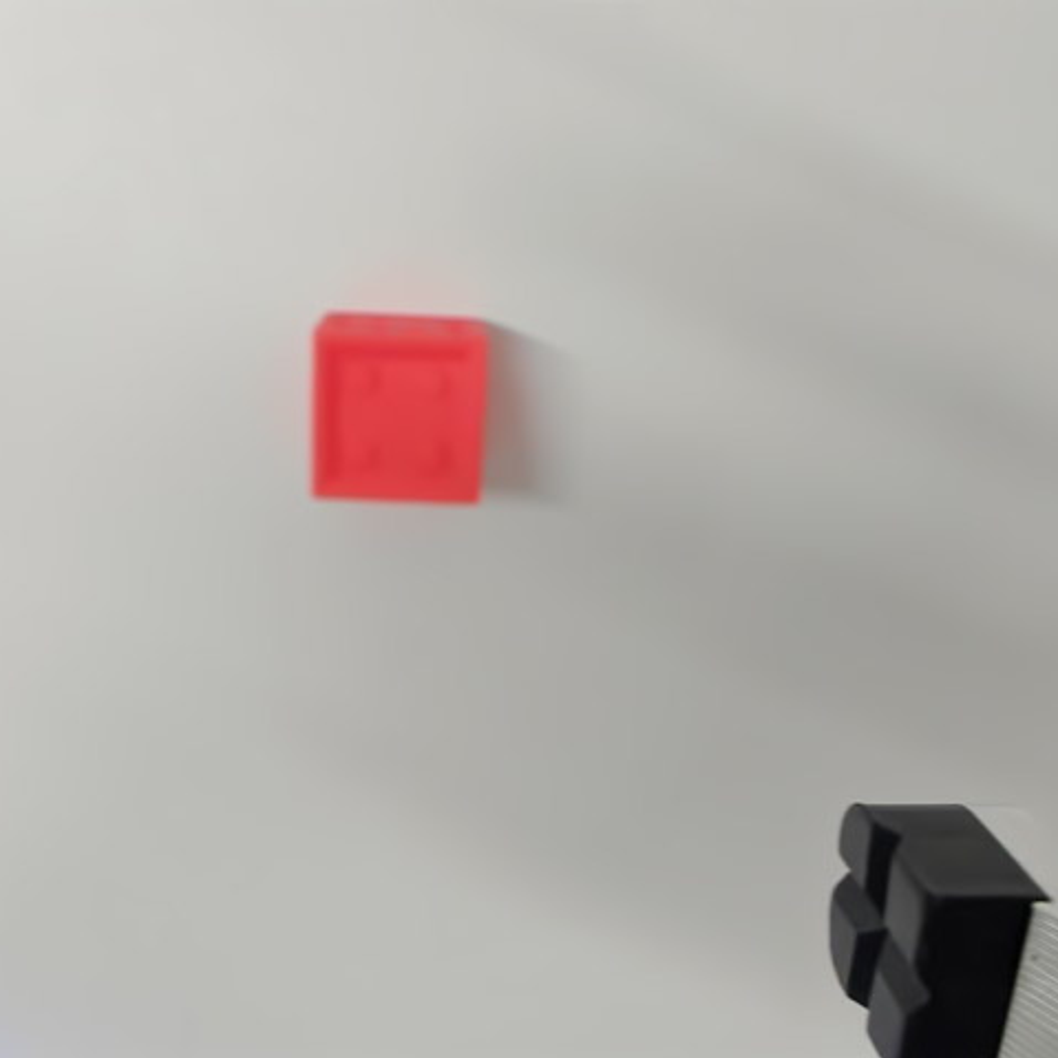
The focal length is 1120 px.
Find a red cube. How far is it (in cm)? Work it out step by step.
Location: (400, 381)
Opposite edges: (314, 405), (484, 411)
Apparent size = sqrt((484 - 314)^2 + (411 - 405)^2) = 170 px
Actual size ≈ 5.3 cm
Distance from the camera = focal length * actual size / apparent size = 1120 * 5.3 / 170 = 34.9 cm
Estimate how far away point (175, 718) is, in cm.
43.3
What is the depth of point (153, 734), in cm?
43.4
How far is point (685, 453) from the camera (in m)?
0.40
